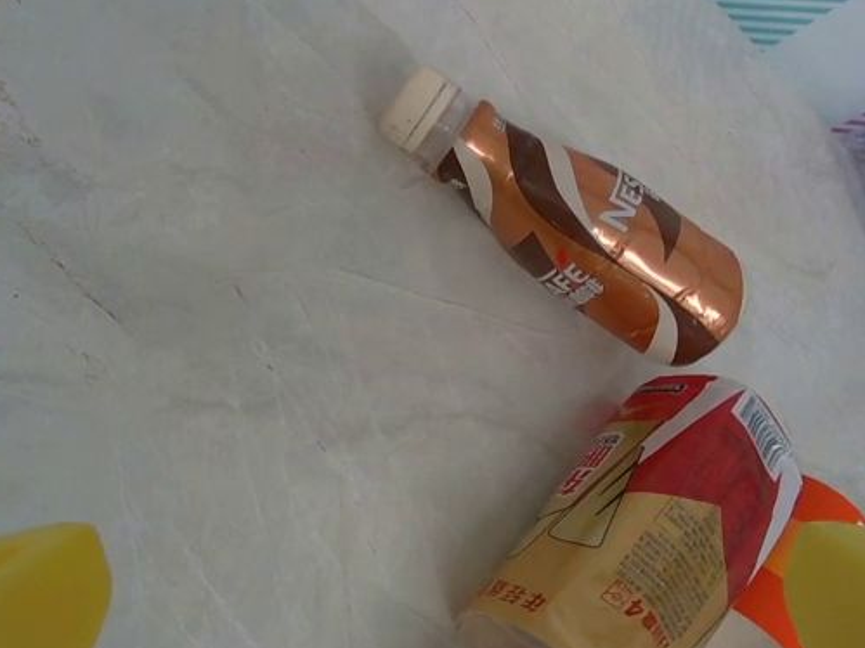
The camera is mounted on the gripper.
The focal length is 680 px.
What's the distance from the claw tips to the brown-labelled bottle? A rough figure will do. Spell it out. nineteen centimetres
